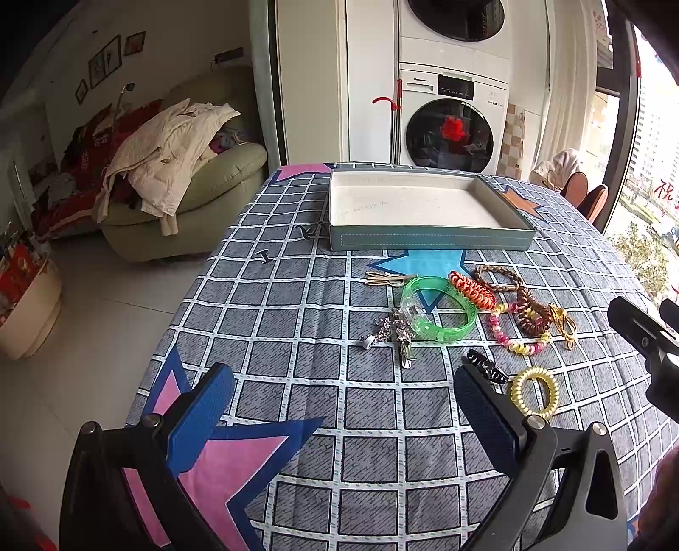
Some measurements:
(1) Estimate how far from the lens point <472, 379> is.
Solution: 8.8 cm
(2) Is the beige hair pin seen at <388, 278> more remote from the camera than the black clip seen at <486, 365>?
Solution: Yes
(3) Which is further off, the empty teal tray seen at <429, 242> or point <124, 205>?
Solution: Point <124, 205>
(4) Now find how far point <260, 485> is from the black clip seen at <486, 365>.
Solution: 19.0 cm
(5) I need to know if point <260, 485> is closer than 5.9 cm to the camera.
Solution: No
